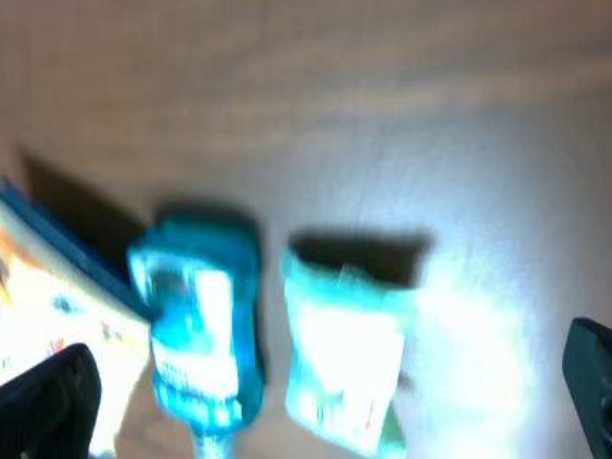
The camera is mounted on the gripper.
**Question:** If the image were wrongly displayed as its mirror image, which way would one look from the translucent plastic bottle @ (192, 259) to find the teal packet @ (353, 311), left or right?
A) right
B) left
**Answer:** B

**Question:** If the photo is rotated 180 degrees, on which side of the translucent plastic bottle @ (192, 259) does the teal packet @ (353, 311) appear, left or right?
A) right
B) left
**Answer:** B

